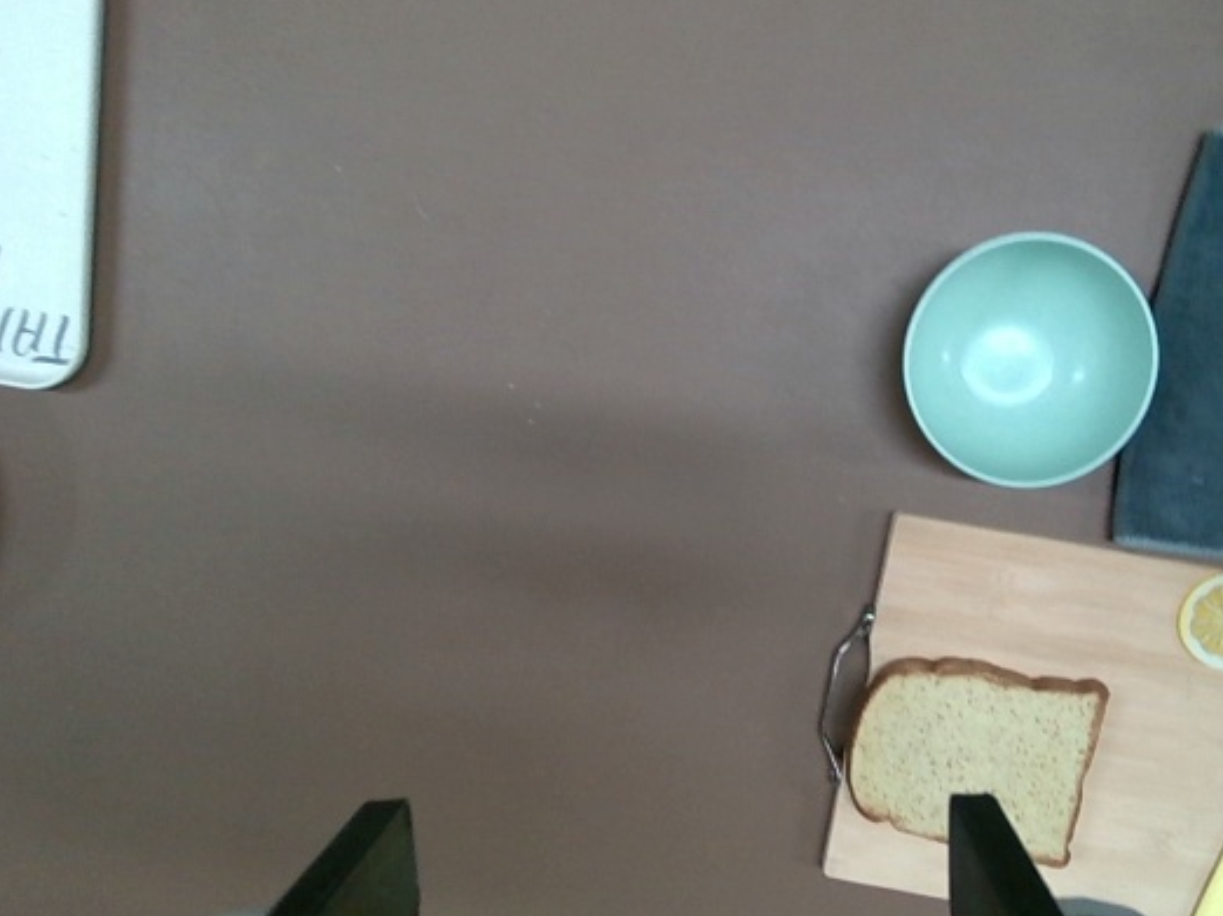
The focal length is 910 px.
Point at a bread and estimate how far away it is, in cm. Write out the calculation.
Position in the image: (950, 727)
Edge pixels: (858, 723), (1083, 776)
Apparent size = √((1083 - 858)² + (776 - 723)²) = 231 px
Physical size ≈ 13.9 cm
Distance from the camera = focal length × physical size / apparent size = 910 × 13.9 / 231 = 54.8 cm
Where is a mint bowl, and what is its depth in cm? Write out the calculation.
Position in the image: (1032, 345)
Edge pixels: (905, 359), (1158, 359)
Apparent size = 1158 - 905 = 253 px
Physical size ≈ 13.3 cm
Distance from the camera = focal length × physical size / apparent size = 910 × 13.3 / 253 = 47.8 cm
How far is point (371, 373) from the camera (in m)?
0.547
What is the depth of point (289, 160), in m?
0.532
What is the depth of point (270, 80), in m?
0.526
